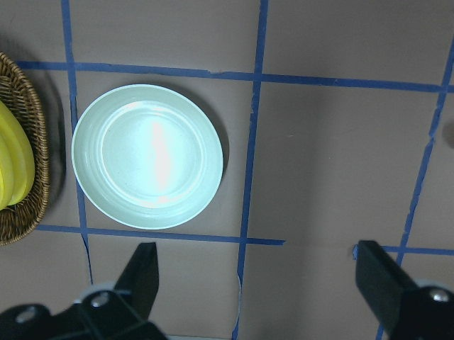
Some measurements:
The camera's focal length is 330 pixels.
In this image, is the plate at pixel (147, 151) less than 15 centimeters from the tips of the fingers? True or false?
false
